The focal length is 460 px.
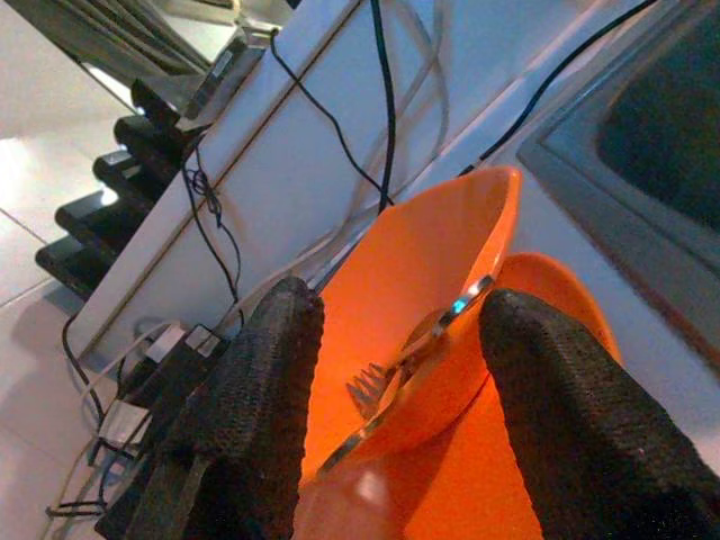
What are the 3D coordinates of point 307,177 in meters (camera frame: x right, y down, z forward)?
(-0.064, -0.101, 0.497)

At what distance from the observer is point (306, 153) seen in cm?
48.4

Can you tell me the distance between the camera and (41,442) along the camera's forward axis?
56.5cm

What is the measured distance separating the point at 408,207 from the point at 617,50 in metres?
0.247

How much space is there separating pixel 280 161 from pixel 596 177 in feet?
1.066

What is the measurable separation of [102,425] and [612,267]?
0.542m

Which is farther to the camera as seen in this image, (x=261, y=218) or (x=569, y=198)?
(x=261, y=218)

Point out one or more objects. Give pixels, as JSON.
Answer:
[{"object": "metal fork", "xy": [388, 377]}]

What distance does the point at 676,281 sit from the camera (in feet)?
0.539

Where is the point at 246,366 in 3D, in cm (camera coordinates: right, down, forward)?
(-1.8, 1.5, 7.0)

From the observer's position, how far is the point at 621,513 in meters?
0.059

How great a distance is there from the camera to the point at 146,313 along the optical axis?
636 mm

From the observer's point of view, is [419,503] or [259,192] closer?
[419,503]

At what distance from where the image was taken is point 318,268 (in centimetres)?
55.2

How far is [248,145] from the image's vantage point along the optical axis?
0.488 metres

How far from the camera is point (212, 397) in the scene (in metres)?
0.066

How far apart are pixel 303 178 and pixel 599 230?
1.110 ft

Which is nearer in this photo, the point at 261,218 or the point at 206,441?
the point at 206,441
